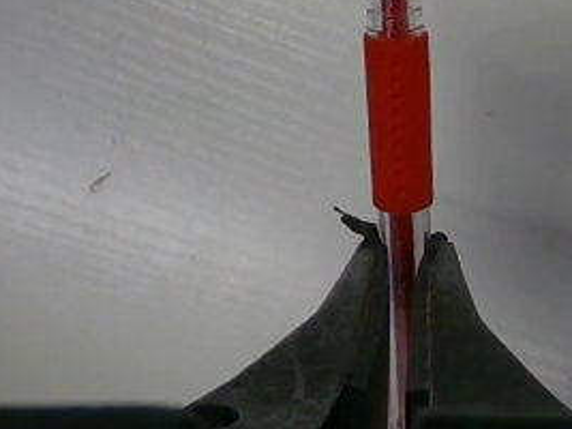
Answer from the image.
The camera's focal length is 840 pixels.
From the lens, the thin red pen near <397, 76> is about 12.8cm away.
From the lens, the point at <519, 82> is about 19.6cm away.
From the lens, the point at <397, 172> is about 13.4cm away.
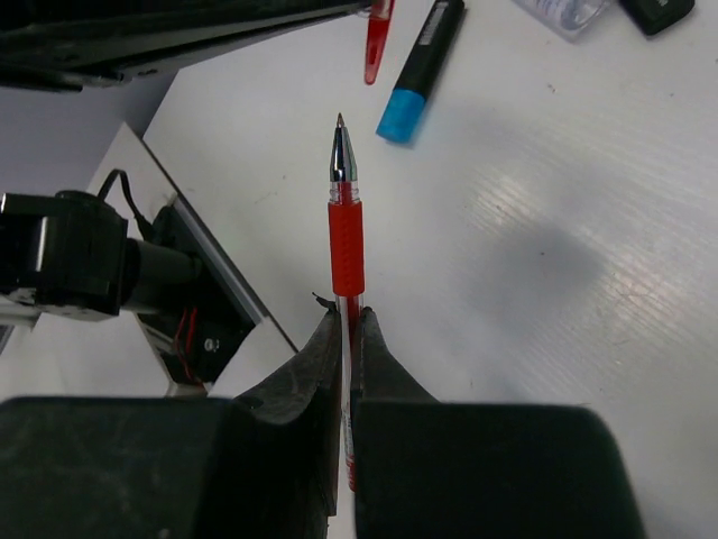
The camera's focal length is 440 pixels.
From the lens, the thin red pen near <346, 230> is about 13.0cm away.
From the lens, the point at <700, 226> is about 20.1cm away.
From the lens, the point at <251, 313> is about 35.9cm away.
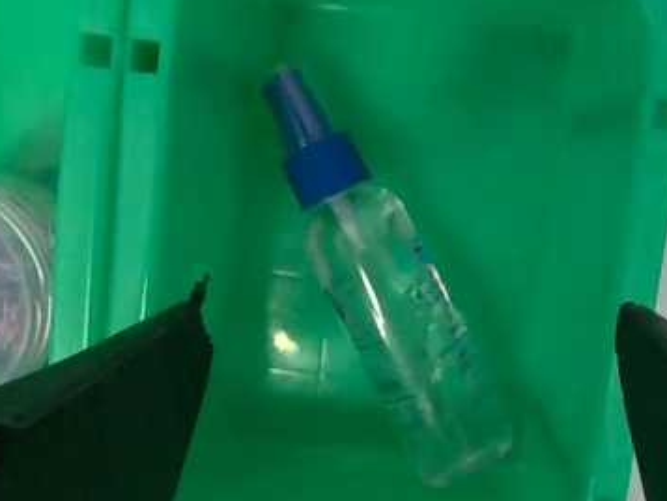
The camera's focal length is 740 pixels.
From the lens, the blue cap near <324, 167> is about 21.2cm away.
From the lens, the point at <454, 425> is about 21.4cm away.
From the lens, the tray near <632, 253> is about 15.3cm away.
